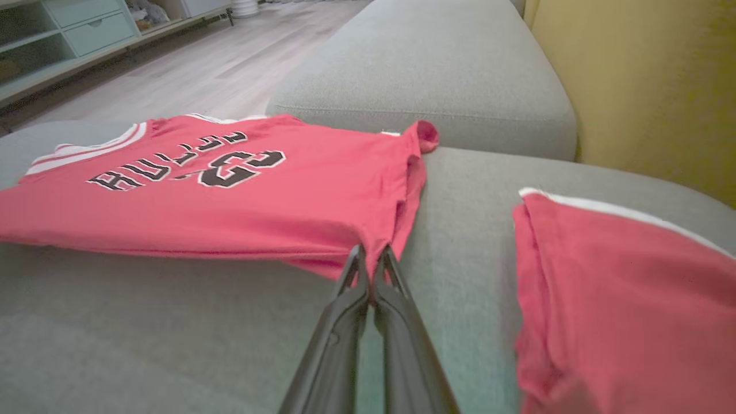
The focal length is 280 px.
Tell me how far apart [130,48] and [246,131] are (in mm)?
2430

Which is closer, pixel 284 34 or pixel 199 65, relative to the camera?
pixel 199 65

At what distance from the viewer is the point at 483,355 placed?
15.3cm

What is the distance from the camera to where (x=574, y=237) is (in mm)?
153

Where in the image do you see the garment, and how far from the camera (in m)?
[259,195], 0.217 m

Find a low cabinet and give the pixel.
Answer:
[57, 35]

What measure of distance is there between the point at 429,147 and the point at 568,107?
0.304m

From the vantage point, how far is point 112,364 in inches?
6.14

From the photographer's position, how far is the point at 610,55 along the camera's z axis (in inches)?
15.77

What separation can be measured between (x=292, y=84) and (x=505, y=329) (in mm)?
533

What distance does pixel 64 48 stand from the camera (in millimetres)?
1451

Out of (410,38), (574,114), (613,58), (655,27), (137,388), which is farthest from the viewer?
(410,38)

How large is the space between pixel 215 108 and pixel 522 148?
1.336 metres

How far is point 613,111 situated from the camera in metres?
0.377

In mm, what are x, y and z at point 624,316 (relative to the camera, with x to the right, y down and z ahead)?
(115, 39, 124)

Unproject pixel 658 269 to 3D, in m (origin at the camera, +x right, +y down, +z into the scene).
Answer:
(0.148, 0.021, 0.139)

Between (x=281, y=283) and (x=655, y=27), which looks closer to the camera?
(x=281, y=283)

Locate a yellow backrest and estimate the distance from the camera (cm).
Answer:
(650,87), 31.9 cm

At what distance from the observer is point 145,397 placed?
145mm

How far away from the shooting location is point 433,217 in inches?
8.85
